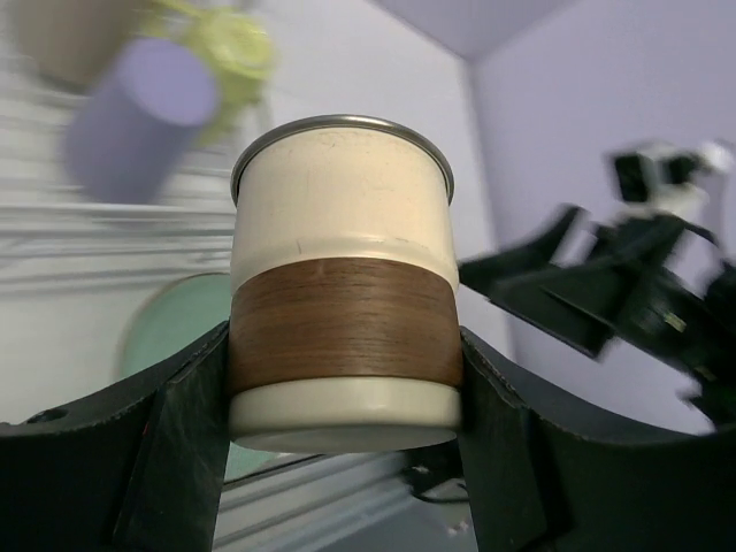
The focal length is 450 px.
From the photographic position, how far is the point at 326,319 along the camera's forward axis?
0.101 meters

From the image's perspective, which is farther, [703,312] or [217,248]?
[217,248]

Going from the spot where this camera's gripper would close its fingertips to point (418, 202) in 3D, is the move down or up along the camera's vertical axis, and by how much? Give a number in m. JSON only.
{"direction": "up", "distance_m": 0.038}

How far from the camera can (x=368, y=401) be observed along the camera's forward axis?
9.5 cm

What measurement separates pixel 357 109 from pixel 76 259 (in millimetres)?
453

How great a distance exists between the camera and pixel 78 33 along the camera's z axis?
32.9cm

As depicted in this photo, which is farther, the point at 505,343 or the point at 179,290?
the point at 505,343

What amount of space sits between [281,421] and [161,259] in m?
0.388

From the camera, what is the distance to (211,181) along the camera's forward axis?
49.0 centimetres

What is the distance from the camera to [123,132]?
12.01 inches

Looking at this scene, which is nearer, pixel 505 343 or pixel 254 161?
pixel 254 161

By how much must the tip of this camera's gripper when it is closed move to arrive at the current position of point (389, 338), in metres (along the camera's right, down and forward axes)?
(0.011, -0.004, -0.048)

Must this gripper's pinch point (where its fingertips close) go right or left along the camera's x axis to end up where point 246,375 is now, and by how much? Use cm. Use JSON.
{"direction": "left", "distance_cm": 2.2}

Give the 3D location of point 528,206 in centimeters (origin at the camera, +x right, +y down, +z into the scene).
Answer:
(32.1, -14.4, 89.1)

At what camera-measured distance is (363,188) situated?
116mm

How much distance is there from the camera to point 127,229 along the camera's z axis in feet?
1.375

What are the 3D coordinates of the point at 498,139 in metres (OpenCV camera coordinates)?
(0.277, -0.292, 0.941)

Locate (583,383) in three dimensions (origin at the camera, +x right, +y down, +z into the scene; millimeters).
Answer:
(393, 189, 810)

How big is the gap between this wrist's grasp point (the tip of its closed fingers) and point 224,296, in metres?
0.338

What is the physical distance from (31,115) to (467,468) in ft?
1.493

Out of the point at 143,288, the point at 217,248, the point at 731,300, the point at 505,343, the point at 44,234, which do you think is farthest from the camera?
the point at 505,343

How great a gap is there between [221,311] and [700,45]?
81.3 cm

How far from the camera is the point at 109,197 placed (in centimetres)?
37.2

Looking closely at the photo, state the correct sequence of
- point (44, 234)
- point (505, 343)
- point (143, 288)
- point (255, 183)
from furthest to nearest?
point (505, 343), point (143, 288), point (44, 234), point (255, 183)

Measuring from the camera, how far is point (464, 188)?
33.72 inches

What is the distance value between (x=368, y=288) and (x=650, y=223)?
0.819 feet

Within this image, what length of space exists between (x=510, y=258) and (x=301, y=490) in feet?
1.098
